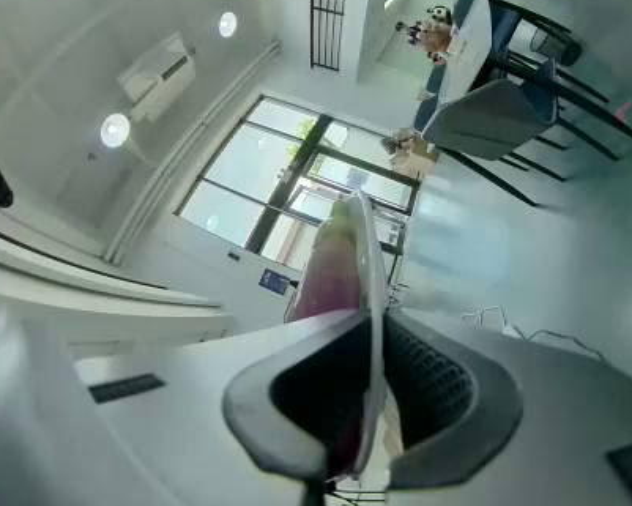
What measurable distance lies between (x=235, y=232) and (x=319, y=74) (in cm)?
429.6

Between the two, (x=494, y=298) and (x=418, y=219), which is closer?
(x=494, y=298)

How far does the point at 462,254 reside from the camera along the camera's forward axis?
186.5 cm

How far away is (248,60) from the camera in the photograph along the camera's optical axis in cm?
467.9

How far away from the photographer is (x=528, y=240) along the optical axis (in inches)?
39.06

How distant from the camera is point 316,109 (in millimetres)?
4993

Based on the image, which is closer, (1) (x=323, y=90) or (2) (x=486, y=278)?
(2) (x=486, y=278)

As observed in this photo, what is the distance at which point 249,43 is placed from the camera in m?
4.673

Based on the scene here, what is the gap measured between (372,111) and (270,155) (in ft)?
8.329

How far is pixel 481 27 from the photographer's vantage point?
55.8cm

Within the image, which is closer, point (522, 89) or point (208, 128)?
point (522, 89)

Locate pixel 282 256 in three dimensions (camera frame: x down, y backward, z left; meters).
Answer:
(0.062, -4.512, 0.603)

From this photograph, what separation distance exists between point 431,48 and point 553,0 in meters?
1.698

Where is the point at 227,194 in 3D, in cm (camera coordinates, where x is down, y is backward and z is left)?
(-110.7, -479.1, 180.9)

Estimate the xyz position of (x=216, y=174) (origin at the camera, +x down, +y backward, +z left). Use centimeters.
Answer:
(-156.5, -491.1, 215.4)

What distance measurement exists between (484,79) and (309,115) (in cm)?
533.5

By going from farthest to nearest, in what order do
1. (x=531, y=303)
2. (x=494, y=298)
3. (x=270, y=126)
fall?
(x=270, y=126) > (x=494, y=298) > (x=531, y=303)

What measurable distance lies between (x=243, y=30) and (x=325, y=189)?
445.3 centimetres

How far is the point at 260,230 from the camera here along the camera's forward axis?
4591mm

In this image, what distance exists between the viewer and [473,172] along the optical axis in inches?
79.85

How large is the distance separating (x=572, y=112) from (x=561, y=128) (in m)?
0.115

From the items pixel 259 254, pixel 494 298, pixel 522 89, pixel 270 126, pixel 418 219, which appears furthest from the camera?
pixel 270 126

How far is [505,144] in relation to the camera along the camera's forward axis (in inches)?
25.98
